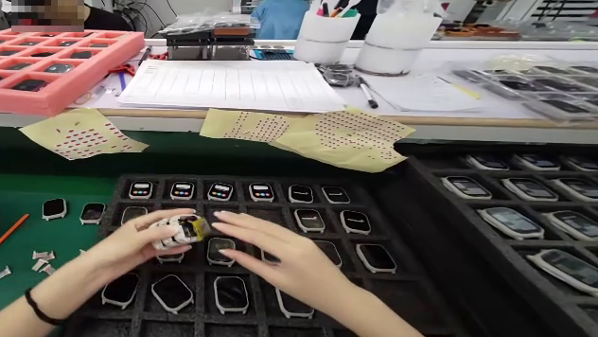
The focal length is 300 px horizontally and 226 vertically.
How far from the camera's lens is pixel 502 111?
50.7 centimetres

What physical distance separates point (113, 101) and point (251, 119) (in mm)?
188

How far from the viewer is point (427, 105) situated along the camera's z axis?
0.482 meters

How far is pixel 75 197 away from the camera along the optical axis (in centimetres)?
46.4

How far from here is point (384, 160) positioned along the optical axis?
1.694 ft

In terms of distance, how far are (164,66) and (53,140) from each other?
25.3cm

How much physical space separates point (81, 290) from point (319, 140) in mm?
376

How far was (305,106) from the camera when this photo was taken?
41.0cm

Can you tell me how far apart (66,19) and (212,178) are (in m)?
0.882

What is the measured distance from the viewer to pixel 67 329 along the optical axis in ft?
0.952

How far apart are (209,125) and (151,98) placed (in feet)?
0.306

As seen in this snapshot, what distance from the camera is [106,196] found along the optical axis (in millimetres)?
478

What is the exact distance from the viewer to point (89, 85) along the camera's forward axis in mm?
357

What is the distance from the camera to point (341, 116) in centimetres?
42.3

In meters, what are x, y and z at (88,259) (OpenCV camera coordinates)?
(-0.213, 0.133, 0.281)

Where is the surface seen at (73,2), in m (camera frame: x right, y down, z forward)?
(-0.712, -0.739, 0.753)

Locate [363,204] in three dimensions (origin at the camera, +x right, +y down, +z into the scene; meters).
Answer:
(0.095, 0.075, 0.582)

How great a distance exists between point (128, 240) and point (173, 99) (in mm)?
239
